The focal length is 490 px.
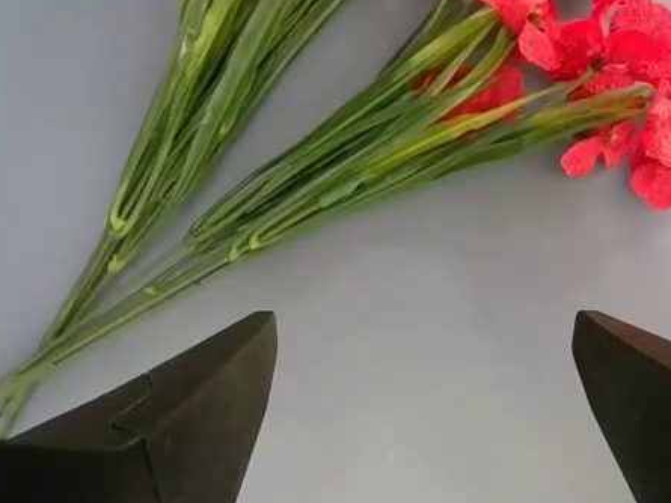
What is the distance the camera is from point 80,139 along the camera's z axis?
0.195 m

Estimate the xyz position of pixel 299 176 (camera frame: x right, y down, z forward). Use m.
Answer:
(-0.012, -0.025, 0.167)

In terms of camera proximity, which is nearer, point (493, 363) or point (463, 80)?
point (463, 80)

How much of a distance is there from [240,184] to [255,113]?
0.029 meters

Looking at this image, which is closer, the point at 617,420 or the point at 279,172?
the point at 617,420

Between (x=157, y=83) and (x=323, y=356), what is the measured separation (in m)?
0.118

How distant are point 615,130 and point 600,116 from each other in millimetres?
13

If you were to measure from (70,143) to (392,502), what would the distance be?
0.180m

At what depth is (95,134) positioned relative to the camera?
194 millimetres

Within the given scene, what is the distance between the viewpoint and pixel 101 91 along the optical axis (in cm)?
19.3

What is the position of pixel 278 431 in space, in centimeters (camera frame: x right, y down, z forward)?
(-2.1, 6.7, 18.4)

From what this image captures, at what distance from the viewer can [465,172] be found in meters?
0.171

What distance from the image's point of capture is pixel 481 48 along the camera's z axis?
6.07 inches

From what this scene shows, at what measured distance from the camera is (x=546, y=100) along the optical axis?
15.5 cm

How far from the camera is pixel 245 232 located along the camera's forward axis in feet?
0.555

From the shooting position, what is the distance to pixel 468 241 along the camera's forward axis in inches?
6.75

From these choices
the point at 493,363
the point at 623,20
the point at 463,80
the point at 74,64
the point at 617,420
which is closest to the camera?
the point at 617,420

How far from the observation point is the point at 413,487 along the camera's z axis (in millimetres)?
177

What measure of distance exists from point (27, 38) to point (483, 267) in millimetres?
190

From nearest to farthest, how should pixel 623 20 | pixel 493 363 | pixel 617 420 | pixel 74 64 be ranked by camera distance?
pixel 617 420
pixel 623 20
pixel 493 363
pixel 74 64

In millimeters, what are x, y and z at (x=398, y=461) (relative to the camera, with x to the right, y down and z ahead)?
(23, 77, 177)

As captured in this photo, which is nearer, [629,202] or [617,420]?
[617,420]

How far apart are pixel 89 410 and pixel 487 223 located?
0.451ft
